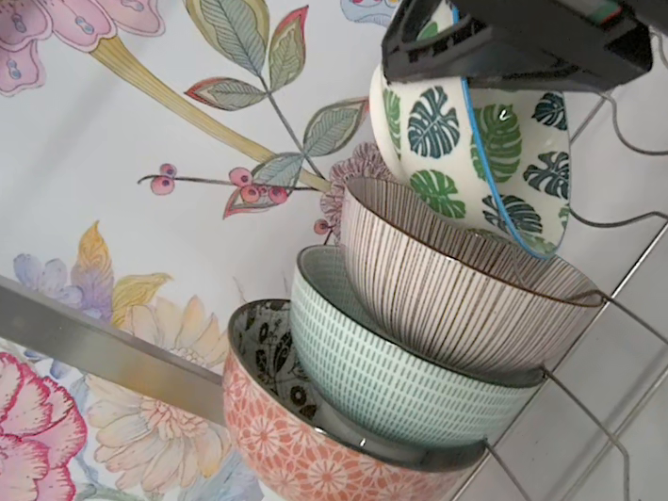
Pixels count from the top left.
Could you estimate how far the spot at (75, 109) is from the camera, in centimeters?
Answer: 40.4
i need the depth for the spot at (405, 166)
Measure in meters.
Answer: 0.227
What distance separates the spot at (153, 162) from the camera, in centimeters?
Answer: 42.4
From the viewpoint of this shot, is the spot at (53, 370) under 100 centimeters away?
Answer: Yes
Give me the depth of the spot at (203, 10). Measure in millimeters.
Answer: 402
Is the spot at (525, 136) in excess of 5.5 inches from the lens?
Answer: Yes
